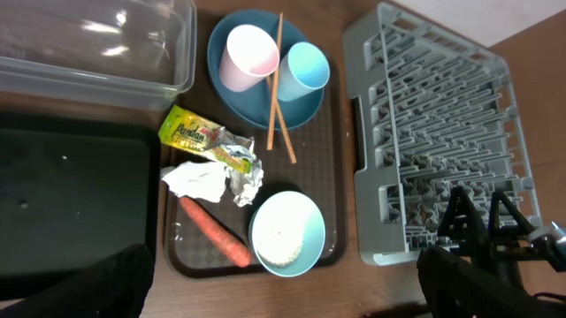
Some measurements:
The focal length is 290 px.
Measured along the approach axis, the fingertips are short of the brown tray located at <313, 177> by 37.0 cm.
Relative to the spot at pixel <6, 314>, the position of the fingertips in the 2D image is higher.
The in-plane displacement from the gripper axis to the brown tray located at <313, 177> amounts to 4.9 cm to the right and 17.8 cm down.
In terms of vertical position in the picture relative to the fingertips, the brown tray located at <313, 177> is further up.
